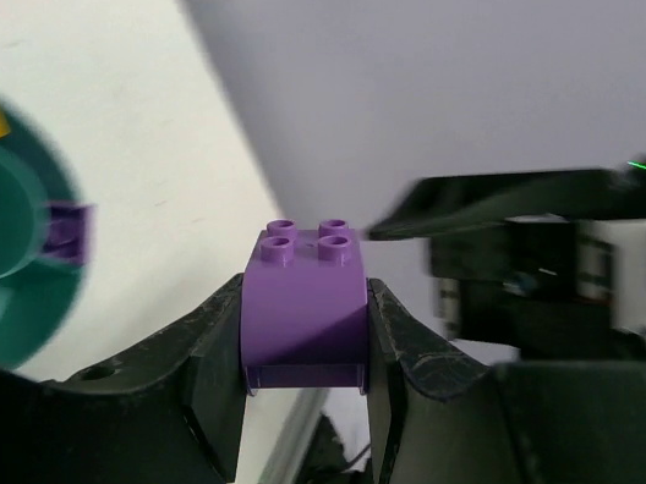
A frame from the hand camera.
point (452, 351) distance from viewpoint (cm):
8.7
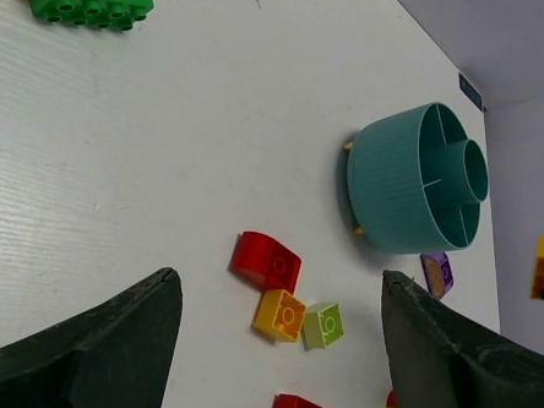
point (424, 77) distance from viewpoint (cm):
69.9
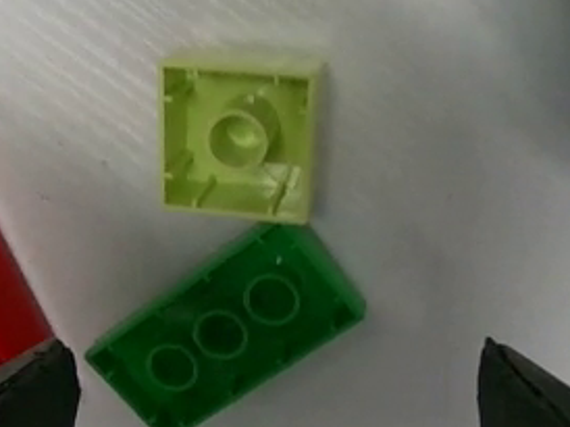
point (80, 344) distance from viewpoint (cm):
21.5
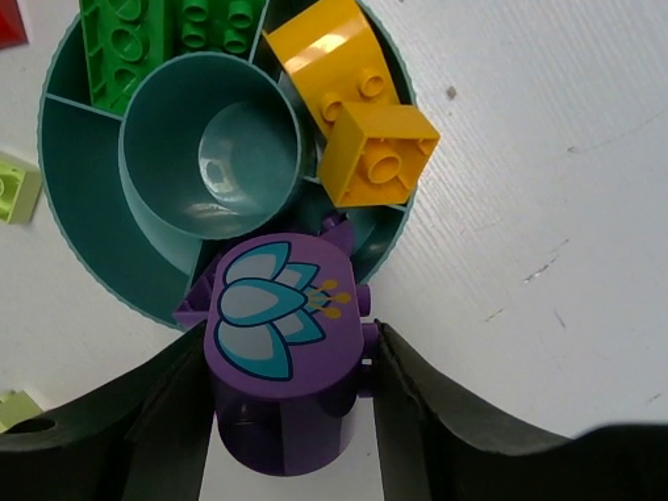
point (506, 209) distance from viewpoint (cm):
29.2
